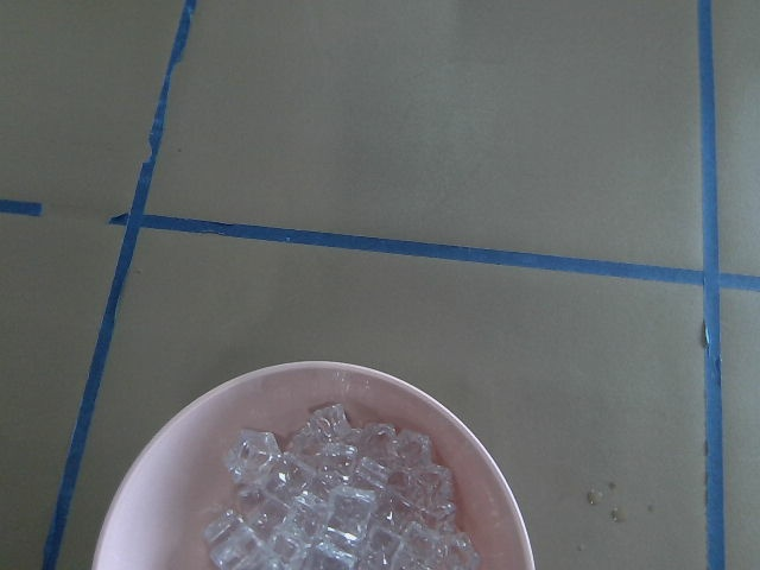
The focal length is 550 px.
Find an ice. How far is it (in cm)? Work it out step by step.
Location: (254, 451)
Edges: (236, 443), (267, 468)
Apparent size = √((267 − 236)² + (468 − 443)²) = 40 px
Real size ≈ 2.4 cm
Distance from the camera = focal length × real size / apparent size = 550 × 2.4 / 40 = 33.0 cm
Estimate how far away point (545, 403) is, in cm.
35.6
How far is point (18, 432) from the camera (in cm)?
36.6
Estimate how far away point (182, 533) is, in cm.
31.3
